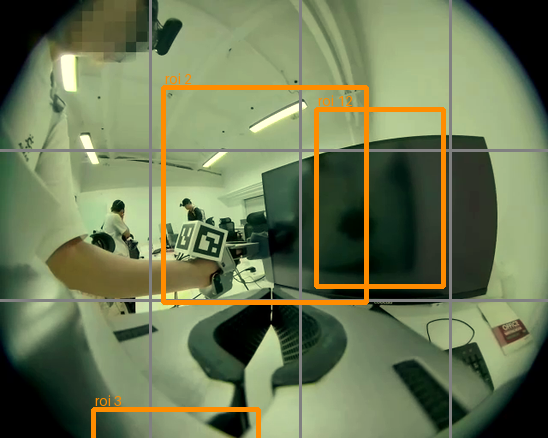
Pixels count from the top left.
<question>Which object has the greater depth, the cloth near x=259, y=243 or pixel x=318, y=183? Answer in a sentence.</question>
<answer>Between pixel x=318, y=183 and the cloth near x=259, y=243, the one that lies farther from the camera is the cloth near x=259, y=243.</answer>
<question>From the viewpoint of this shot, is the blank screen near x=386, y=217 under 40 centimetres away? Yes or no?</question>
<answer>yes</answer>
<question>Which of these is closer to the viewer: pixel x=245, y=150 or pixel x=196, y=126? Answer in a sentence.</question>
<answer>In this photo, of pixel x=245, y=150 and pixel x=196, y=126, the one closer to the camera is pixel x=196, y=126.</answer>
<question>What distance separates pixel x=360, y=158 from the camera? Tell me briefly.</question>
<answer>In camera coordinates, pixel x=360, y=158 has a depth of 22.4 centimetres.</answer>
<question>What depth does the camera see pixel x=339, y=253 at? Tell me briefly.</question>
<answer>The picture puts pixel x=339, y=253 at a depth of 27.1 centimetres.</answer>
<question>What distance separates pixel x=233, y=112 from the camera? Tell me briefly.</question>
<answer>The depth of pixel x=233, y=112 is 219.4 centimetres.</answer>
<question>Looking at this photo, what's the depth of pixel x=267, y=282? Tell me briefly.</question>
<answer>The scene depth at pixel x=267, y=282 is 60.6 centimetres.</answer>
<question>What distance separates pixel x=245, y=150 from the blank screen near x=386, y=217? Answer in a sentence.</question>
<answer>The straight-line distance between pixel x=245, y=150 and the blank screen near x=386, y=217 is 435.0 centimetres.</answer>
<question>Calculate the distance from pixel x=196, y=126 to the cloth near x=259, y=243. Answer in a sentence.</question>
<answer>The segment joining pixel x=196, y=126 and the cloth near x=259, y=243 has a length of 351.8 centimetres.</answer>
